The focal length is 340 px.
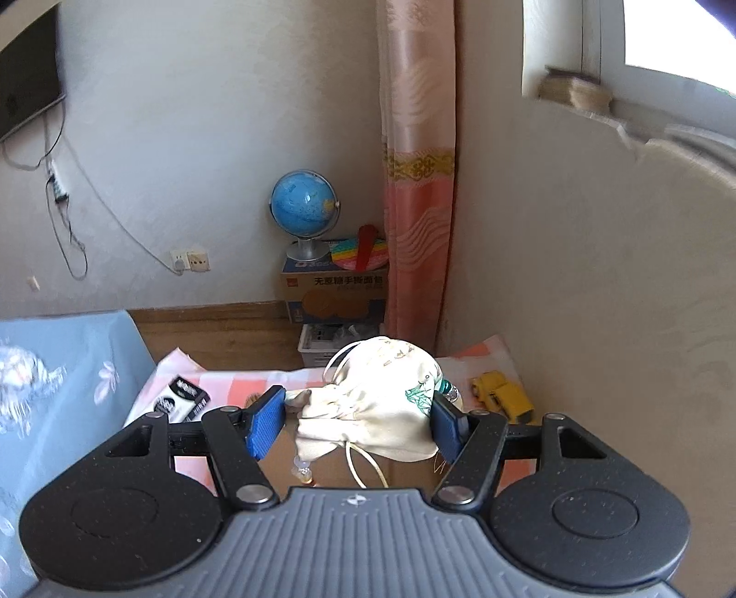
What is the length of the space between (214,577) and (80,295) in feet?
6.231

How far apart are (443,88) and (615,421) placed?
0.653m

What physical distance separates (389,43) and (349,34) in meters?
0.415

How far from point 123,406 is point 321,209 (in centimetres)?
78.9

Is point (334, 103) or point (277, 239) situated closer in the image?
point (334, 103)

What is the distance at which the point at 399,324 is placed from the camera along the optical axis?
927 mm

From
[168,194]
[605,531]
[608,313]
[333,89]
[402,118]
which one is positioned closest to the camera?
[605,531]

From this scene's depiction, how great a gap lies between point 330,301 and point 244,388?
0.655m

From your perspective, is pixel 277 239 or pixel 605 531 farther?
pixel 277 239

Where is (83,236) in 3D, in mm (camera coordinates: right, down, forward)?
(-1207, -351, 1134)

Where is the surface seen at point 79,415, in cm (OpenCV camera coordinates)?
(-64.2, 23.2, 58.0)

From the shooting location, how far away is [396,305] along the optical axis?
90.5 centimetres

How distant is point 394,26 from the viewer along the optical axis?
47.9 centimetres

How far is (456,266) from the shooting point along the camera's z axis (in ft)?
2.585

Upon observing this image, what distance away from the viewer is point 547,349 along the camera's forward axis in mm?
372

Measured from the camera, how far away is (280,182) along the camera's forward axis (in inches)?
37.54

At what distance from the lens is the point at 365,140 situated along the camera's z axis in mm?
1004

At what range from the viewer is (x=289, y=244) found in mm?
1216

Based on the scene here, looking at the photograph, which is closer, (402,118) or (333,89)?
(402,118)

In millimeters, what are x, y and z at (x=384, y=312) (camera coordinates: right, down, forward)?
(94, -9, 1121)

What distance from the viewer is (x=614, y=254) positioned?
0.239 meters

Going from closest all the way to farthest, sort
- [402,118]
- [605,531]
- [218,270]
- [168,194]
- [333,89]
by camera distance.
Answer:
[605,531]
[402,118]
[333,89]
[168,194]
[218,270]
